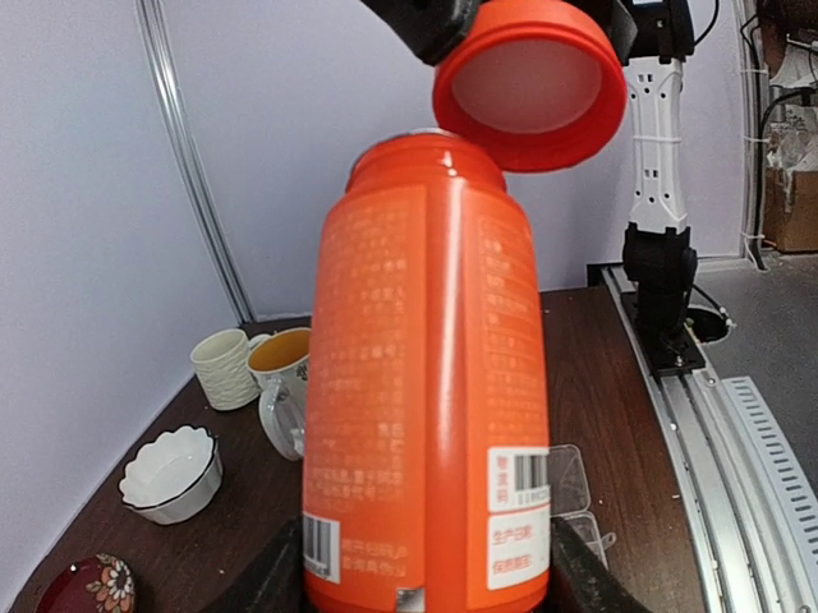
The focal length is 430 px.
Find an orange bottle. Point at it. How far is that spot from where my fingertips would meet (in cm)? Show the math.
Where the fingertips would meet: at (425, 542), depth ≈ 9.3 cm
Orange bottle: at (427, 498), depth ≈ 6.4 cm
Forward = object depth - fingertip depth = 6.4 - 9.3 = -2.9 cm
Right of the fingertips ≈ 0.0 cm
Down from the fingertips ≈ -2.5 cm
Distance = √(forward² + right² + down²) = √((-2.9)² + 0.0² + (-2.5)²) = 3.8 cm
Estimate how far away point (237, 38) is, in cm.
62.1
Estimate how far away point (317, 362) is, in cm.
8.2
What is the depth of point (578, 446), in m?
0.391
